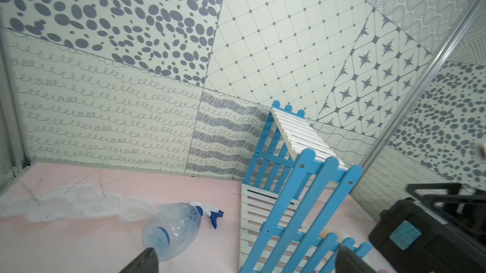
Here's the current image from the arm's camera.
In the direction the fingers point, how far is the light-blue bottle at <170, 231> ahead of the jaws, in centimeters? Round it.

about 17 centimeters

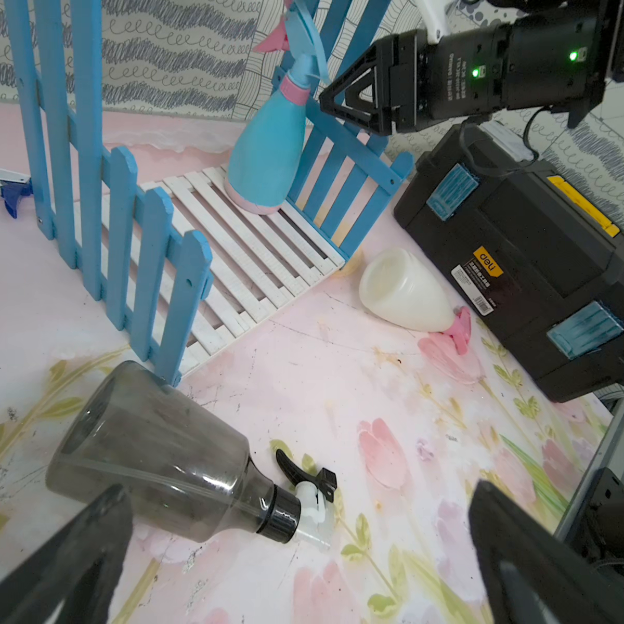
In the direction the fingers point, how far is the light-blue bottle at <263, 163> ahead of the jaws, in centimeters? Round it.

about 37 centimeters

